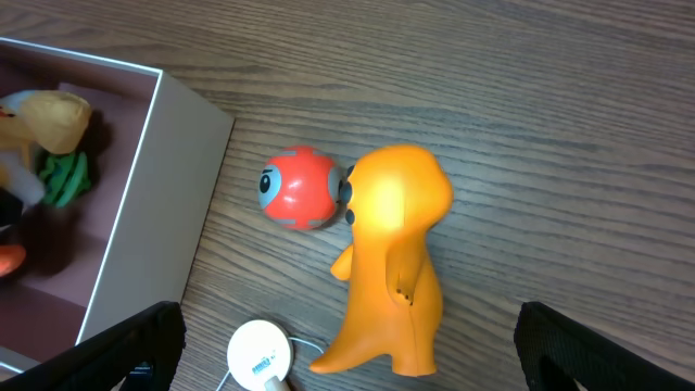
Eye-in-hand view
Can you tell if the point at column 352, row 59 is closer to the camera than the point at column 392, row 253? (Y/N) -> N.
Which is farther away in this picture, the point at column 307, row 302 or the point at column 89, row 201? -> The point at column 89, row 201.
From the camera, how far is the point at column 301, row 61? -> About 29.6 cm.
